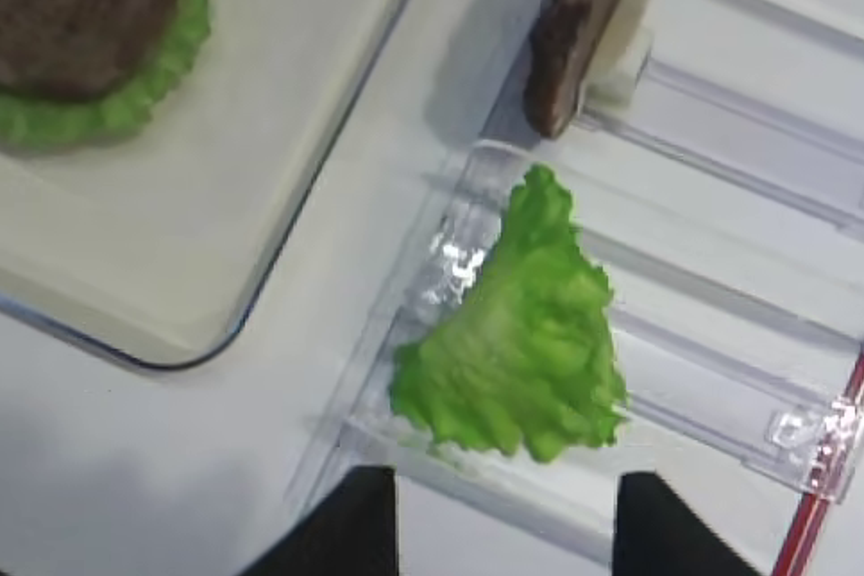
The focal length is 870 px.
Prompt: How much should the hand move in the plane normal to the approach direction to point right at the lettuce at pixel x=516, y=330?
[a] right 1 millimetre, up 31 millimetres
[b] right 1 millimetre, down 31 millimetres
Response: b

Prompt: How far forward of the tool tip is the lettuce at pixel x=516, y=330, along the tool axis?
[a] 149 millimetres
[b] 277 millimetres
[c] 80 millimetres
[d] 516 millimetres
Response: a

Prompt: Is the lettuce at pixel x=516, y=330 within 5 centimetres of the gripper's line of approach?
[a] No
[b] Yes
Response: b

